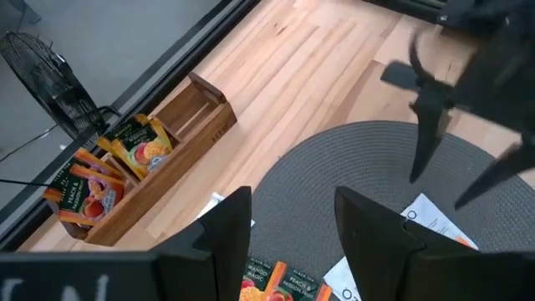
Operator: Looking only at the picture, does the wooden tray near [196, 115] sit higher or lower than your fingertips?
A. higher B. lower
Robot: A. higher
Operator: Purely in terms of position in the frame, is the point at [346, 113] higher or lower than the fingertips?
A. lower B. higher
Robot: B. higher
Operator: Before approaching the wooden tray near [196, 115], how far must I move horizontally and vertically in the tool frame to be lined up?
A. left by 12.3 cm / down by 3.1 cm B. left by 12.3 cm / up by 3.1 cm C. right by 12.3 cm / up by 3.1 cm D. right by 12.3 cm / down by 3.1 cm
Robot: A. left by 12.3 cm / down by 3.1 cm
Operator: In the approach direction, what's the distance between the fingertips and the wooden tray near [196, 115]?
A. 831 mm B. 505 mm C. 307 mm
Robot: C. 307 mm
